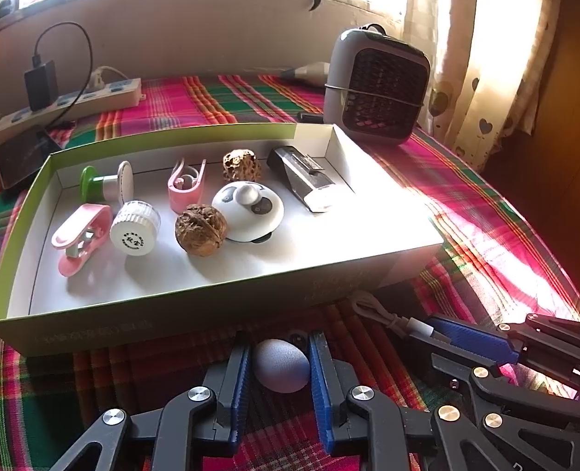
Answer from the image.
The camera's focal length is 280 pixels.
Input: how far away is point <337, 157> from the camera in this shot
Measure in m. A rough figure will do.
Output: 0.24
Input: Tell me: point <300, 376> or point <452, 74>, which is nearer the camera?
Output: point <300, 376>
Input: Length of the straight line joining point <344, 420> and point <452, 74> in m? A rough figure will do.
Output: 0.55
Input: distance point <351, 64> and point <260, 429>
Measure in m. A rough figure will do.
Output: 0.31
